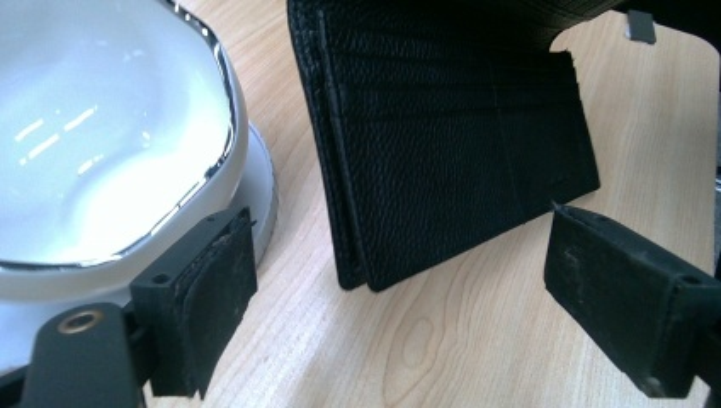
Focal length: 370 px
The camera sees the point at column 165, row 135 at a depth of 209 mm.
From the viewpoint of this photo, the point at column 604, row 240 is 77 mm away.
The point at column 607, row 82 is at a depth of 286 mm.
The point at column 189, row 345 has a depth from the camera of 67 mm.
